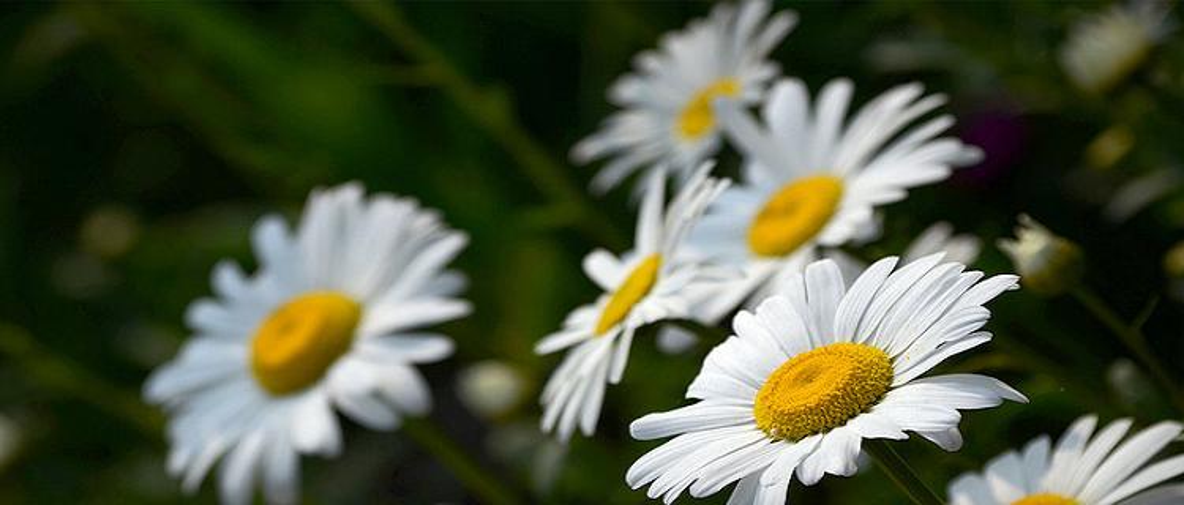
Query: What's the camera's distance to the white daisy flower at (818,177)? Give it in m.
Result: approximately 0.380 m
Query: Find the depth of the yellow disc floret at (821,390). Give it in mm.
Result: approximately 287 mm
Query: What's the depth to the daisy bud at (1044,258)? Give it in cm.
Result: approximately 33.2 cm
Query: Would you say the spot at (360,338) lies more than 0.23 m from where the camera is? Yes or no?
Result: yes
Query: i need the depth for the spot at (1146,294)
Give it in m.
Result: approximately 0.363 m
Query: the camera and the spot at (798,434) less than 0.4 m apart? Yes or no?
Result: yes
